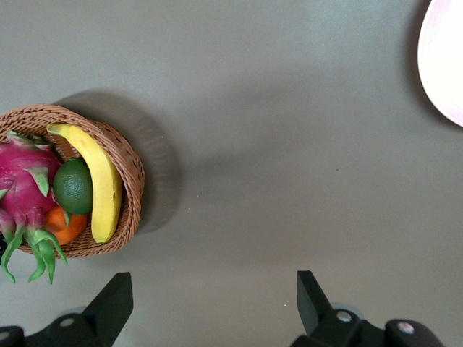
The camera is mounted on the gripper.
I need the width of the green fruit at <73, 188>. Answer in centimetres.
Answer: I'd say 5.5 cm.
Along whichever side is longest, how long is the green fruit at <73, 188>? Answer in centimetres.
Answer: It measures roughly 8.2 cm.
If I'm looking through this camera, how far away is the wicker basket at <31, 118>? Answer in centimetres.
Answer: It's about 38.9 cm away.
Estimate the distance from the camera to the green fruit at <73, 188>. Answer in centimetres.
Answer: That's 40.2 cm.
